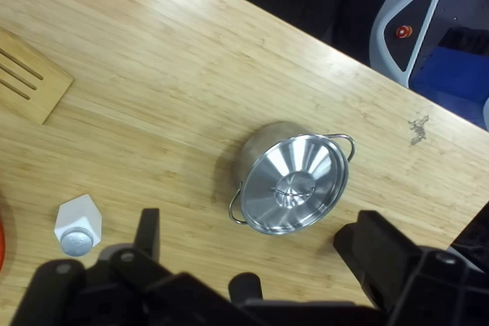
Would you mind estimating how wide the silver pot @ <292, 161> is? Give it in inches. 4.8 in, roughly.
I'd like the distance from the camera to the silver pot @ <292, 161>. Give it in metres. Roughly 0.366 m.
